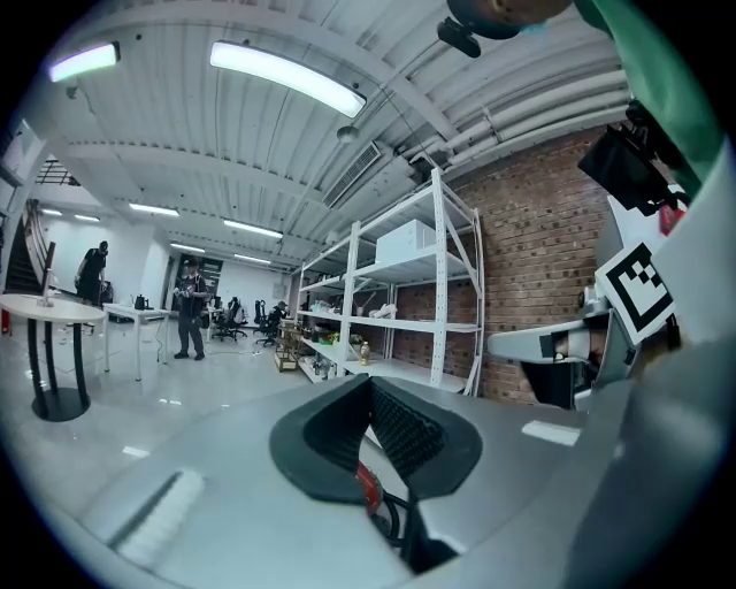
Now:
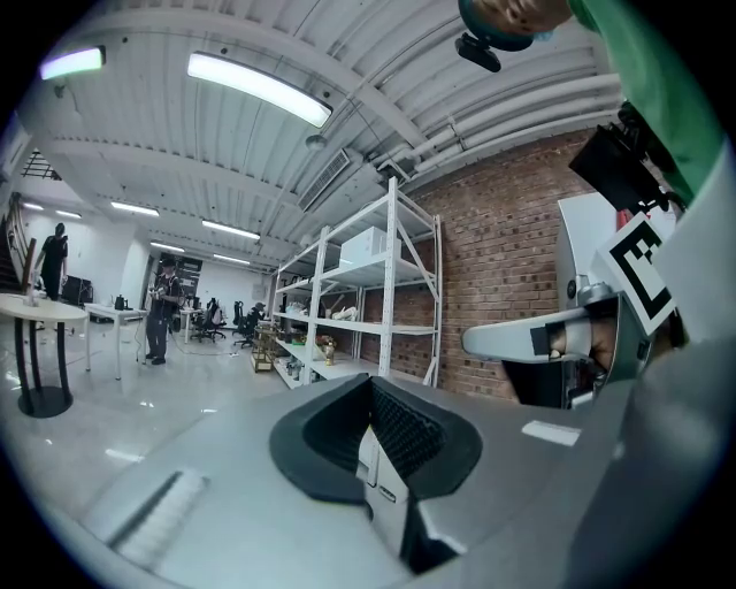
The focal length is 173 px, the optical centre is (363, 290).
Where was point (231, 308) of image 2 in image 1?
[253, 307]
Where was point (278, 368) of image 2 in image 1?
[304, 367]
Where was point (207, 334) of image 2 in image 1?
[229, 333]
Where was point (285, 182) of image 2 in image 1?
[310, 178]
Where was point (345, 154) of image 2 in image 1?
[376, 147]
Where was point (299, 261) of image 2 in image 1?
[325, 259]
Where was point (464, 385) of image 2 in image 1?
[505, 384]
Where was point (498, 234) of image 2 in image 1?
[539, 228]
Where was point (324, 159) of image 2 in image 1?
[353, 152]
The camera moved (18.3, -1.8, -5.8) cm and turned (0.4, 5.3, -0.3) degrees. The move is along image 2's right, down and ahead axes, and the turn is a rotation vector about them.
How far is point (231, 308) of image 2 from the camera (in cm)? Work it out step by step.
Same point in image 1: (253, 307)
Lens distortion: too large to triangulate
Depth ≈ 531.1 cm
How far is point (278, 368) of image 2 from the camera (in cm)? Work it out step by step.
Same point in image 1: (304, 367)
Lens distortion: too large to triangulate
Depth ≈ 243.8 cm
